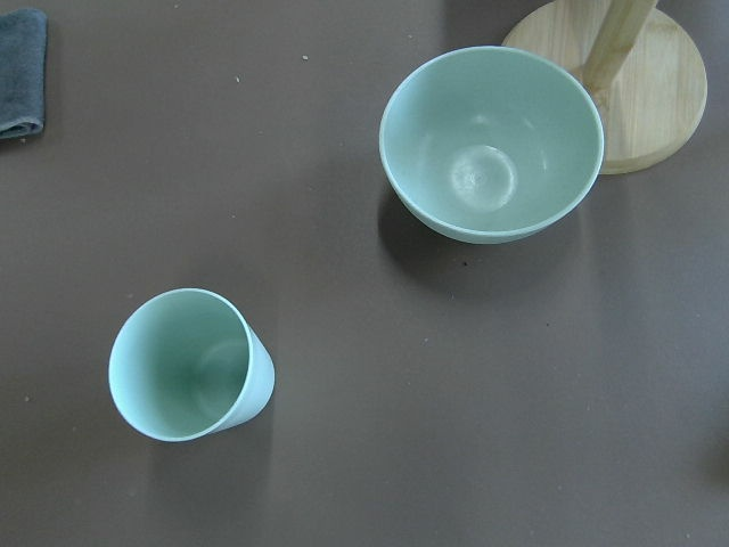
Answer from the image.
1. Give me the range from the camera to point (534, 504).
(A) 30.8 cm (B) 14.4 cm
A
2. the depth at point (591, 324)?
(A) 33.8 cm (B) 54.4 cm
A
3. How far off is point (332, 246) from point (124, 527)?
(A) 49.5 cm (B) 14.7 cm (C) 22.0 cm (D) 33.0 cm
C
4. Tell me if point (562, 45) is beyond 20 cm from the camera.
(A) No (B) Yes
B
